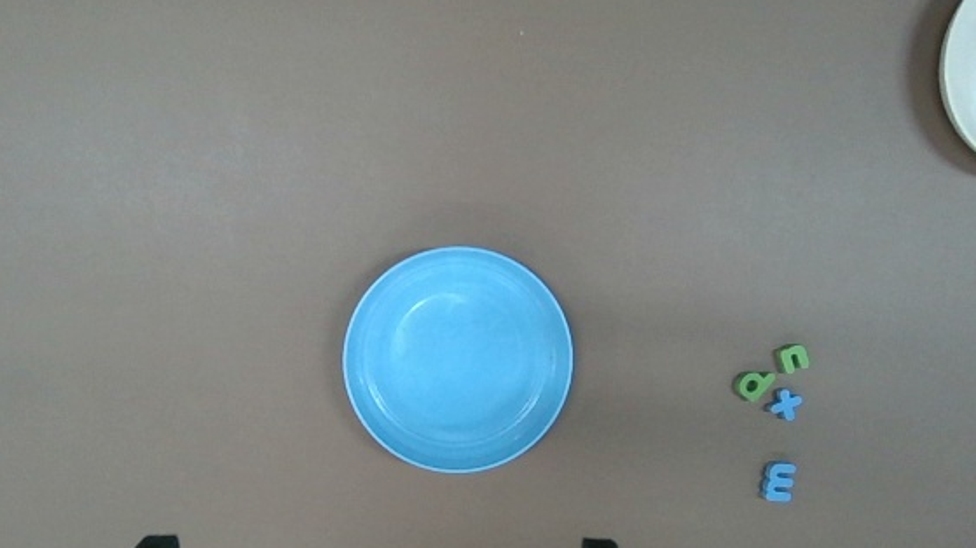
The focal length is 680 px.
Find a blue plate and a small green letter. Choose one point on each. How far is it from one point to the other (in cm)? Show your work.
Blue plate: pixel (458, 348), depth ≈ 60.8 cm
Small green letter: pixel (749, 384), depth ≈ 62.1 cm
Gap in the image plane ≈ 27.2 cm
Depth gap = 62.1 - 60.8 = 1.3 cm
Distance = sqrt(gap in the image plane^2 + depth gap^2) = sqrt(27.2^2 + 1.3^2) = 27.2 cm
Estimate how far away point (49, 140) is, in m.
0.585
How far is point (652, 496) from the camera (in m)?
0.634
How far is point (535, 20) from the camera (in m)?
0.583
